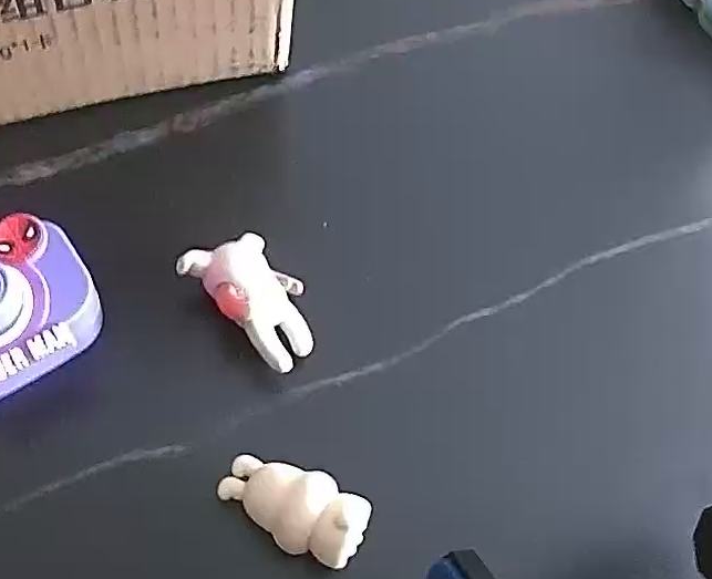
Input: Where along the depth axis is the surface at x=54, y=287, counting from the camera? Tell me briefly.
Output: Maybe 16.5 cm.
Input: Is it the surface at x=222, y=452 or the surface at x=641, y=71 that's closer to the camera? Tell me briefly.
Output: The nearer one is the surface at x=222, y=452.
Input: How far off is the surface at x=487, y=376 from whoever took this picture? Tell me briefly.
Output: Estimated at 19.1 cm.
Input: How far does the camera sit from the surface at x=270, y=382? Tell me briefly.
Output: Depth: 18.0 cm.
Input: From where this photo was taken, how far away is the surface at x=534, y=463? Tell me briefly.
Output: About 18.0 cm from the camera.
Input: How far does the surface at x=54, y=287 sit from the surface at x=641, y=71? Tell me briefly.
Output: About 26.0 cm.
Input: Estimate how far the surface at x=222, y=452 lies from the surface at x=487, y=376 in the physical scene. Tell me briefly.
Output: 7.7 cm or so.
